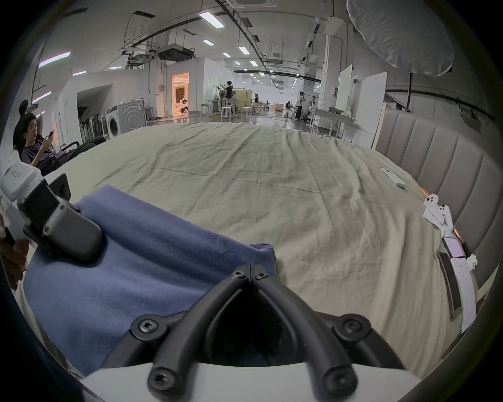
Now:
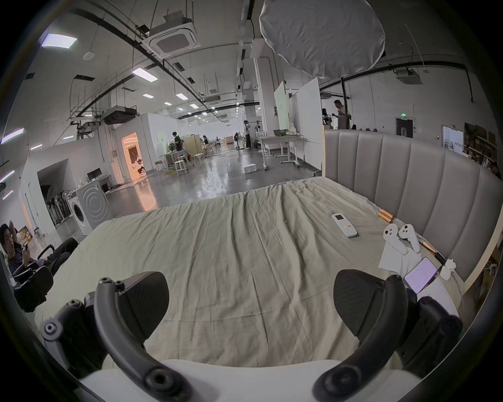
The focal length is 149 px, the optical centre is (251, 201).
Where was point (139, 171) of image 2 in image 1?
[182, 110]
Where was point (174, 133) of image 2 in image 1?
[229, 82]
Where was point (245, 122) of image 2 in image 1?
[301, 93]
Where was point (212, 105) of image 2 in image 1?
[271, 68]
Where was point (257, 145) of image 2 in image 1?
[306, 120]
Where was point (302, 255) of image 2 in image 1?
[358, 174]
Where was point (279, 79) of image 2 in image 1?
[347, 62]
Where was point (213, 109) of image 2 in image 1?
[271, 72]
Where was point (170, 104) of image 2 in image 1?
[229, 55]
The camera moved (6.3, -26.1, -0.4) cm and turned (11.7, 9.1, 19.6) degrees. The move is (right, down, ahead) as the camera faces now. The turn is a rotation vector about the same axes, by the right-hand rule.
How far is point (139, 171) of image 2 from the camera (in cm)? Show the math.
In image 1: (182, 110)
Lens distortion: too large to triangulate
Depth ≈ 583.3 cm
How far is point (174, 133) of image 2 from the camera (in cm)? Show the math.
In image 1: (229, 82)
Lens distortion: too large to triangulate
Depth ≈ 585.5 cm
